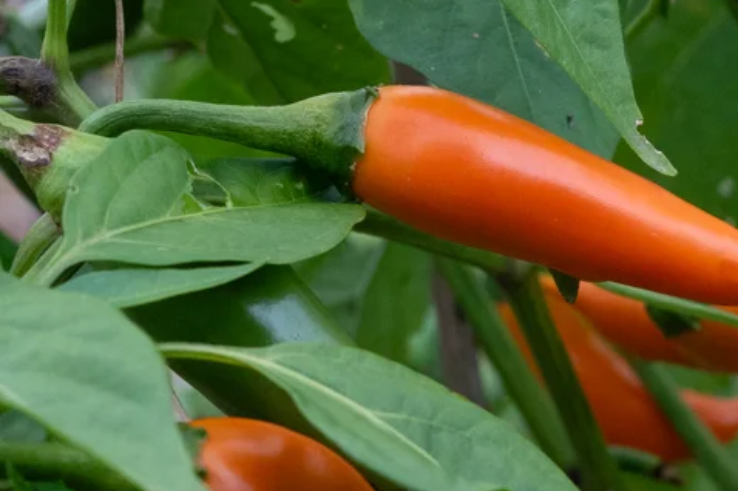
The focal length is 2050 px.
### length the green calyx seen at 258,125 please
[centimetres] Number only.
4.4

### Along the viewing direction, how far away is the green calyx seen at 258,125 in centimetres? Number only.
33.2

